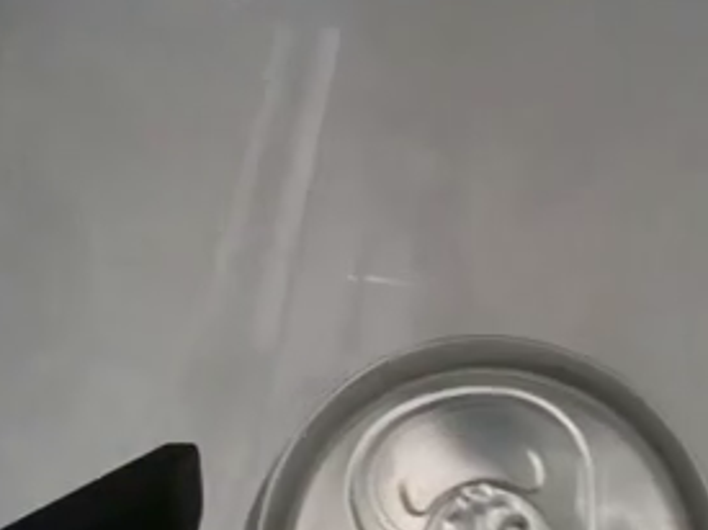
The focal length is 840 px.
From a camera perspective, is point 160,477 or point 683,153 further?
point 683,153

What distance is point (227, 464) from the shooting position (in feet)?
0.74

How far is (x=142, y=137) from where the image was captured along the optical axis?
11.47 inches

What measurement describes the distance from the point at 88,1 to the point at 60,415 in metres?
0.17

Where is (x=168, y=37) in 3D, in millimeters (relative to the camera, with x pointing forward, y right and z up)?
(315, -67, 82)

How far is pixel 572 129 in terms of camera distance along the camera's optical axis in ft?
0.89

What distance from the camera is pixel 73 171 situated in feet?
0.94

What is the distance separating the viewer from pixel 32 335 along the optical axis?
0.26 m

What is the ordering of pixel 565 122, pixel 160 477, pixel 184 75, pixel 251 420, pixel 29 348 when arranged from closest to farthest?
1. pixel 160 477
2. pixel 251 420
3. pixel 29 348
4. pixel 565 122
5. pixel 184 75

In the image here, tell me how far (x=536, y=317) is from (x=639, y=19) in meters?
0.12

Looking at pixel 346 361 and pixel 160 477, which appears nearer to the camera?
pixel 160 477

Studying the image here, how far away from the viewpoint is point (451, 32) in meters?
0.30

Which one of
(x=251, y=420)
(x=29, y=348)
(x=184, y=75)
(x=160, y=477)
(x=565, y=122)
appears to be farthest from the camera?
(x=184, y=75)

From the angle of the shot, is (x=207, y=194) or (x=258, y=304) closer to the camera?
(x=258, y=304)

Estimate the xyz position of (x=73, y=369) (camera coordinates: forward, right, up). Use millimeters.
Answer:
(247, -82, -31)

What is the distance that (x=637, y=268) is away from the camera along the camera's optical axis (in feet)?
0.80

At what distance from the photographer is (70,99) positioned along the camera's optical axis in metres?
0.30

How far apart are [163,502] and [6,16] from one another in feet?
0.95

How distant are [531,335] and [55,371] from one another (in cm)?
13.9

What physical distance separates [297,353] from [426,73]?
112mm

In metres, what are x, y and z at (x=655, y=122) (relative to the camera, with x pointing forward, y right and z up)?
(0.270, 0.098, 0.046)

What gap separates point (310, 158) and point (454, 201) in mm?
51

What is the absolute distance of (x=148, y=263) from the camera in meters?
0.26
